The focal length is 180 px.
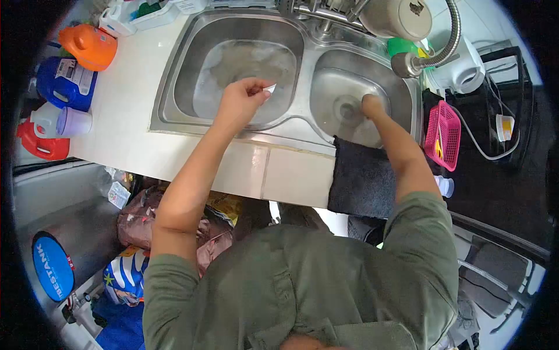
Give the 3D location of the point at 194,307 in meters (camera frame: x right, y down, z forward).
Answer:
(-0.114, 0.156, 0.158)

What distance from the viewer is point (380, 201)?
0.40 metres

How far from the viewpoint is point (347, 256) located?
227 mm

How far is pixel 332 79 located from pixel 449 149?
0.44 meters

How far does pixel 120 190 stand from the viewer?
67.1cm

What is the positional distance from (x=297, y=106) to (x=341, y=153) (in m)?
0.14

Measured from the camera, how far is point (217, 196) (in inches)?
37.55

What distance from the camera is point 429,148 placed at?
0.37 m

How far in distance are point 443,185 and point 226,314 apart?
1.772 feet

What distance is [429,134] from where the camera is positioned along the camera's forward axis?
37.1 cm

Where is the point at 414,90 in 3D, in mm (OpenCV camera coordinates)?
(389, -274, 392)

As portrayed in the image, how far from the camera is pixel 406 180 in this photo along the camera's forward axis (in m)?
0.25

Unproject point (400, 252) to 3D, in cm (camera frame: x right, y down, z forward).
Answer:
(13.6, 8.5, 17.0)

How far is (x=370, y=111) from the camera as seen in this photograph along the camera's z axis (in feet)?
1.28

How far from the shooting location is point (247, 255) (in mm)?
281

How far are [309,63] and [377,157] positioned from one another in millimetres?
279
